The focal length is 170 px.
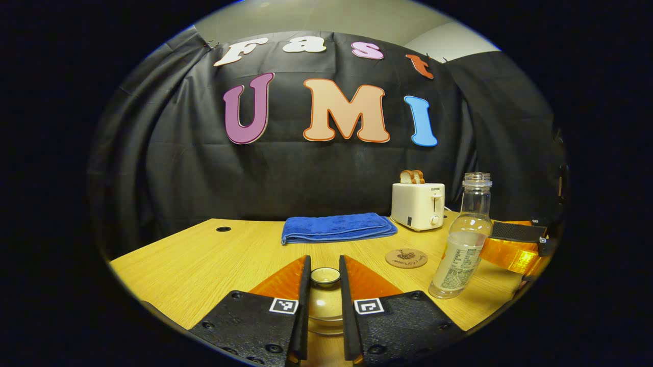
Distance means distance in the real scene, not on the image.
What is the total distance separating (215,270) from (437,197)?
55.5 cm

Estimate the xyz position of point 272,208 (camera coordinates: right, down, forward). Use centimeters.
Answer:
(-21.5, 10.1, 62.7)

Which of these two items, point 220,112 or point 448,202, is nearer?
point 220,112

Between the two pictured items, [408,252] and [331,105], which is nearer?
[408,252]

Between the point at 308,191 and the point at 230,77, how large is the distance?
751 mm

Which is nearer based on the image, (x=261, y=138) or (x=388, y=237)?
(x=388, y=237)

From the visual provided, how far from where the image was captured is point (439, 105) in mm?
579

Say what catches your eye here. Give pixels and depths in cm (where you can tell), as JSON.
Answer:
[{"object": "folded blue towel", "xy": [338, 227], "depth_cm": 50.1}, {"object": "round cork coaster", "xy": [406, 258], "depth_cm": 26.6}, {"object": "white toaster", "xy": [418, 205], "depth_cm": 41.1}, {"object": "wooden table", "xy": [204, 265], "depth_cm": 22.1}, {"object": "bottle", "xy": [461, 245]}, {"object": "pale teacup lid", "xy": [325, 305]}]

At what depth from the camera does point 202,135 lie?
533 millimetres

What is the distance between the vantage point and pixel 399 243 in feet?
1.188

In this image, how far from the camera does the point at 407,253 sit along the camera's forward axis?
11.37 inches

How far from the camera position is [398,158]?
2.049 ft

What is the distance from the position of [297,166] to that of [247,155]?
221mm

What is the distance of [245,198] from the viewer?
0.617 m

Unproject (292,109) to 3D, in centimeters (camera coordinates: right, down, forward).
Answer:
(-13.6, -34.9, 57.6)

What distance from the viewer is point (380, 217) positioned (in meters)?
0.551

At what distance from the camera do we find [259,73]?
0.541 metres

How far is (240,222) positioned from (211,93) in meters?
0.707
